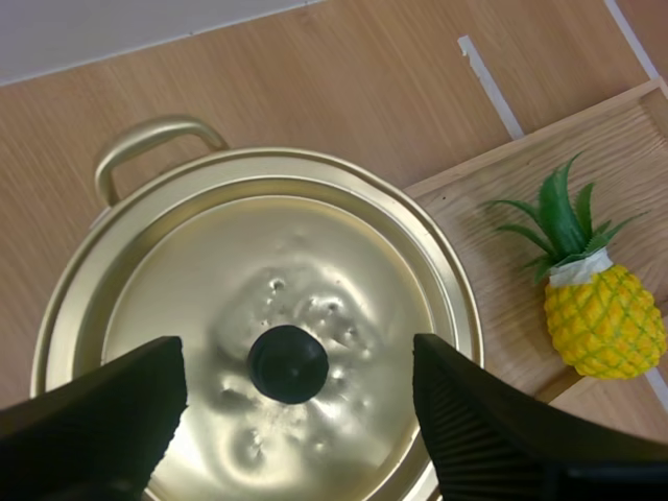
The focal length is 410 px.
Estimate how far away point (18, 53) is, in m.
0.21
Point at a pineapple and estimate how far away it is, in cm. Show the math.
Position in the image: (606, 329)
Opposite edges: (545, 179), (637, 374)
Size in the image = sqrt((637 - 545)**2 + (374 - 179)**2) = 216 px
True size ~ 11.9 cm
Distance = focal length * true size / size in the image = 410 * 11.9 / 216 = 22.6 cm
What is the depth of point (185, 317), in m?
0.15
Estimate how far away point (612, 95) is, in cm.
33.5
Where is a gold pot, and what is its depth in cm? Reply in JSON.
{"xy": [244, 242], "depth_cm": 16.1}
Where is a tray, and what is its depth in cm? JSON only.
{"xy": [620, 135], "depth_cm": 31.9}
